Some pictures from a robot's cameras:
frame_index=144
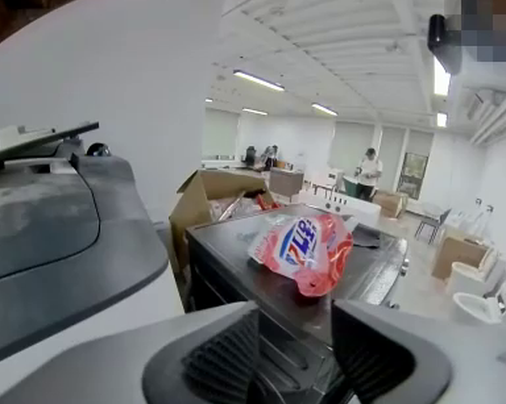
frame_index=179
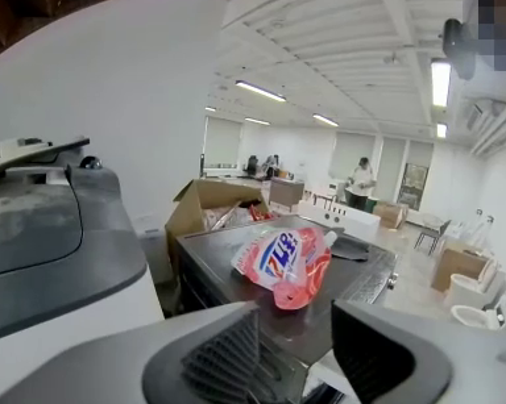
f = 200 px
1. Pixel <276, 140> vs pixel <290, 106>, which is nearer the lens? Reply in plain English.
Pixel <290, 106> is nearer the lens.
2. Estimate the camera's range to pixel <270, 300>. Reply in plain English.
Close to 0.38 meters.
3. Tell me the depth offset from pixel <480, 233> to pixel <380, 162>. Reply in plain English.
Roughly 2.30 meters farther from the camera.
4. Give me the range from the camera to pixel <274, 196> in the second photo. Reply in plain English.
It's about 4.91 meters away.
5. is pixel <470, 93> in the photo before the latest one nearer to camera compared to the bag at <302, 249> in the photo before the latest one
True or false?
false
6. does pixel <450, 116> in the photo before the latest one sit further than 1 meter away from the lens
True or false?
true
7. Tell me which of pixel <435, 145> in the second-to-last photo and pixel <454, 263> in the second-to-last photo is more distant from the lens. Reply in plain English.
Pixel <435, 145> in the second-to-last photo is further.
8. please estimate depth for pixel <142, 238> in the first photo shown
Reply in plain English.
Approximately 0.22 meters.
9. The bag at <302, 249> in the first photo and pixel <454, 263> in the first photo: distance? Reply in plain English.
Roughly 2.71 meters.
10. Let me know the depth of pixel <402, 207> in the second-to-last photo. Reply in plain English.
It's 4.09 meters away.
